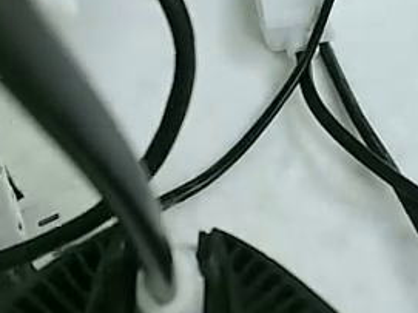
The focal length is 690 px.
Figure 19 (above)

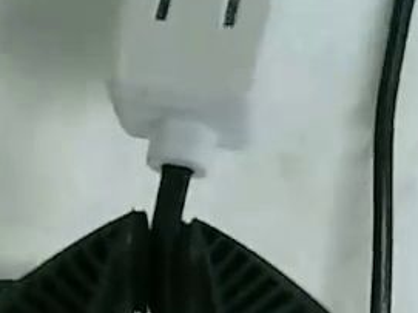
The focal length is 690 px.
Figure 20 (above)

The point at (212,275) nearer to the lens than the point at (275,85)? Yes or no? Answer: Yes
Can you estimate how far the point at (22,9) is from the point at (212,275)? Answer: 7.3 centimeters
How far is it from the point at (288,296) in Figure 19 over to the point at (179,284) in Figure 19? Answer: 2.1 centimeters
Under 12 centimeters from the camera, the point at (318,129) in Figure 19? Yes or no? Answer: No
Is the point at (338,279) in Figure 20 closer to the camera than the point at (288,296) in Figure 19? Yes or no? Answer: No
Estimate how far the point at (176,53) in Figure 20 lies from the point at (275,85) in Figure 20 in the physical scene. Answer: 3.7 centimeters
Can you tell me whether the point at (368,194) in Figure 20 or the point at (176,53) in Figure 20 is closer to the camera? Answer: The point at (176,53) in Figure 20
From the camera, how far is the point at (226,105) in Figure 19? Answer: 25.2 centimeters
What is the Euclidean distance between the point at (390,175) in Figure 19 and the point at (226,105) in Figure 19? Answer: 6.6 centimeters
